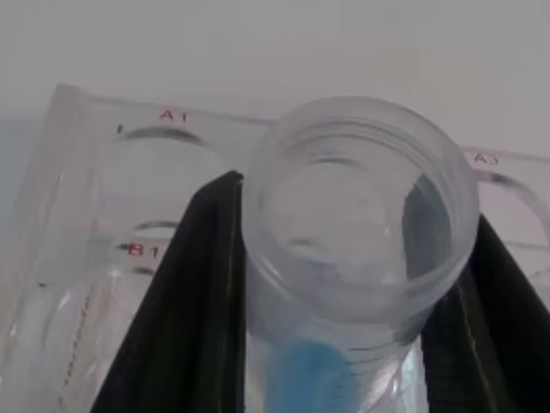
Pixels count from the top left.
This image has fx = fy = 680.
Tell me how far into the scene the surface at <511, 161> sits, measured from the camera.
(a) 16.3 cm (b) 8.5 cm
(a) 16.3 cm
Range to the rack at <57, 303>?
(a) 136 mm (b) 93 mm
(a) 136 mm
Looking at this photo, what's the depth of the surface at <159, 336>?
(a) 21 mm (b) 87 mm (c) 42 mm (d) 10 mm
(b) 87 mm
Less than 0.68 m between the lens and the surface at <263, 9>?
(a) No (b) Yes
(b) Yes
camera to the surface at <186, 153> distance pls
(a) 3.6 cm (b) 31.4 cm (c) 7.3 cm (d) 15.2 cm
(d) 15.2 cm
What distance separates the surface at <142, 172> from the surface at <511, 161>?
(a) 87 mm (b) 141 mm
(a) 87 mm
